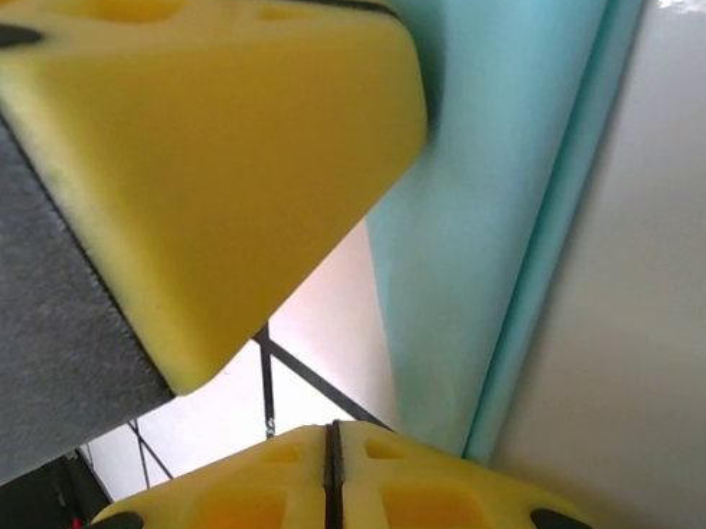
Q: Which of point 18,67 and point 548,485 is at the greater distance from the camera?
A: point 548,485
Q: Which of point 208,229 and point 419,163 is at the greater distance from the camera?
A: point 419,163
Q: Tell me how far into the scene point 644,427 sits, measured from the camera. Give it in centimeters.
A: 6.3 centimetres
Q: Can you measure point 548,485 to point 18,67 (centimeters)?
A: 7.5 centimetres
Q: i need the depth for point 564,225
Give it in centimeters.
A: 6.2 centimetres
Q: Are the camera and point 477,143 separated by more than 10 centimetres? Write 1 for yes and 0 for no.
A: 0
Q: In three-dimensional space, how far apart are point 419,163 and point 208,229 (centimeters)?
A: 3.4 centimetres
